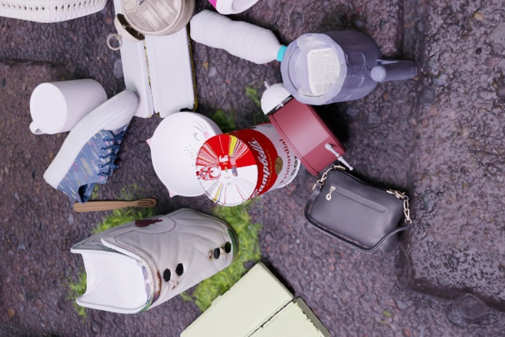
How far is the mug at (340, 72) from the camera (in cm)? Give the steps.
Edges: (281, 74), (414, 62)
Physical size across the view ≈ 15.0 cm
Size in the image = √((414 - 281)² + (74 - 62)²) = 134 px
Focal length ≈ 700 px
Depth = focal length · physical size / size in the image = 700 · 15.0 / 134 = 78.4 cm
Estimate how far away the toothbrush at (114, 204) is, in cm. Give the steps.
Edges: (72, 207), (157, 202)
Physical size across the view ≈ 12.9 cm
Size in the image = √((157 - 72)² + (207 - 202)²) = 85 px
Depth = focal length · physical size / size in the image = 700 · 12.9 / 85 = 106.2 cm
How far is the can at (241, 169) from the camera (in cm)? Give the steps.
Edges: (198, 180), (287, 145)
Physical size across the view ≈ 11.9 cm
Size in the image = √((287 - 198)² + (180 - 145)²) = 96 px
Depth = focal length · physical size / size in the image = 700 · 11.9 / 96 = 86.8 cm
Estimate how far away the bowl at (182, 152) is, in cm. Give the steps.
Edges: (184, 111), (184, 196)
Physical size across the view ≈ 11.6 cm
Size in the image = 196 - 111 = 85 px
Depth = focal length · physical size / size in the image = 700 · 11.6 / 85 = 95.5 cm
